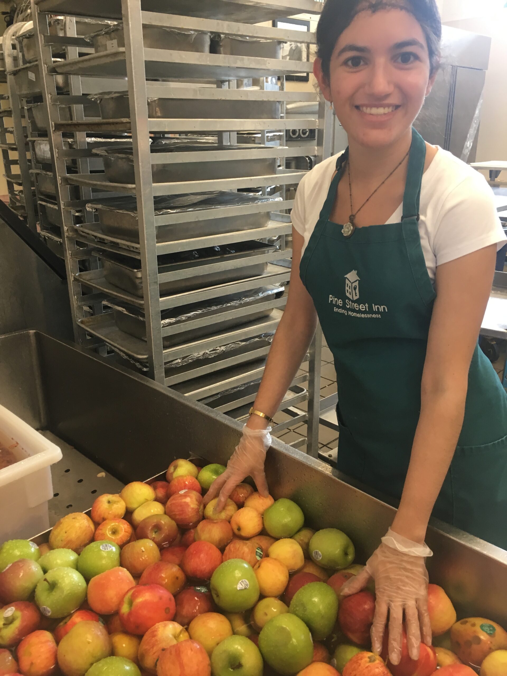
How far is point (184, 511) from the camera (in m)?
1.290
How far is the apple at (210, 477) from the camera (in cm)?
141.5
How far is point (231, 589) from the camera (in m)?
1.038
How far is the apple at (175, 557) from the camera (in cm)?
119.1
